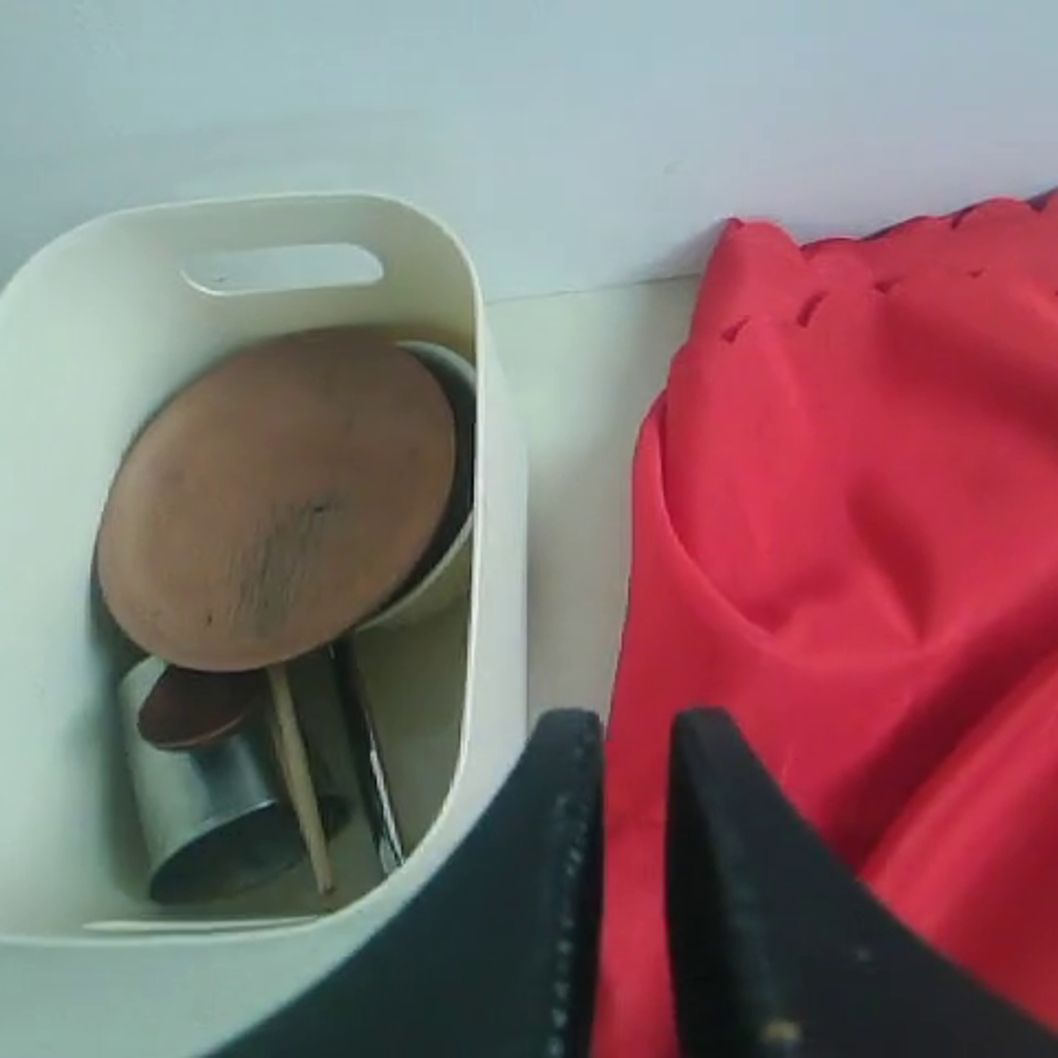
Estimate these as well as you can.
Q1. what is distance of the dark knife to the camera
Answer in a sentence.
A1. The dark knife sits about 16.6 inches away.

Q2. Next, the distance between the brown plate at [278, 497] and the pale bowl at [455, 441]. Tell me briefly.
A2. Roughly 2.9 inches.

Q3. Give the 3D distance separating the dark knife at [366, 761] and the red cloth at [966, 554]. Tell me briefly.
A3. Looks like 9.6 inches.

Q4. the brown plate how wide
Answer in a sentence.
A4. I'd say 5.9 inches.

